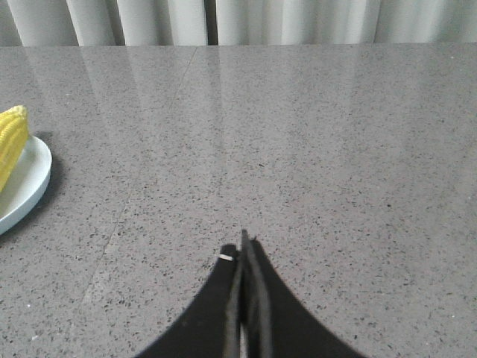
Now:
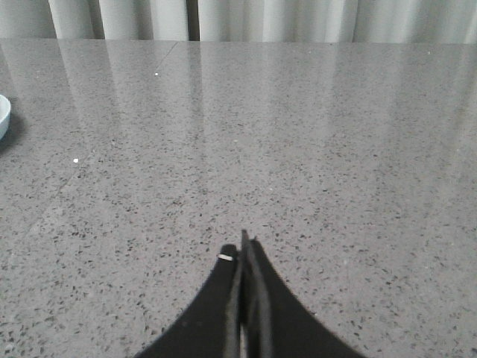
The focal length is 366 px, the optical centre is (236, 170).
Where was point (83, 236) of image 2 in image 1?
[128, 304]
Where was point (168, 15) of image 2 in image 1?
[186, 20]
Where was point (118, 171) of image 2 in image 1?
[153, 227]
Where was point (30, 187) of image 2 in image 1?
[77, 247]
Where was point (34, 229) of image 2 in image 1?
[87, 296]
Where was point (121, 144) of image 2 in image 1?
[153, 192]
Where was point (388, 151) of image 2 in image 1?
[402, 198]
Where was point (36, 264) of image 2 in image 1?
[93, 336]
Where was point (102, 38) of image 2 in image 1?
[123, 44]
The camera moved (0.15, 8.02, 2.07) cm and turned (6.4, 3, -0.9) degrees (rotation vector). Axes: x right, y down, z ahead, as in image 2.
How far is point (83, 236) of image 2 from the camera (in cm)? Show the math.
In image 1: (128, 304)
Lens distortion: small
With the camera's turn undone = (128, 304) rotated by (-6.4, -3, 0.9) degrees = (98, 353)
Shift in y = 353 - 236 = 117 px
Pixels from centre = 353 - 170 = 183 px
Depth = (focal length * move down - pixels from centre * move ahead) / shift = (366 * 8.02 - 183 * 2.07) / 117 = (2935.32 - 378.81) / 117 = 2556.51 / 117 = 21.9 cm
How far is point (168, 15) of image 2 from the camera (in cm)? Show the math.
In image 1: (186, 20)
Lens distortion: small
With the camera's turn undone = (186, 20) rotated by (-6.4, -3, 0.9) degrees = (171, 64)
Shift in y = 64 - 15 = 49 px
Pixels from centre = 64 - 170 = -106 px
Depth = (focal length * move down - pixels from centre * move ahead) / shift = (366 * 8.02 - (-106) * 2.07) / 49 = (2935.32 - (-219.42)) / 49 = 3154.74 / 49 = 64.4 cm
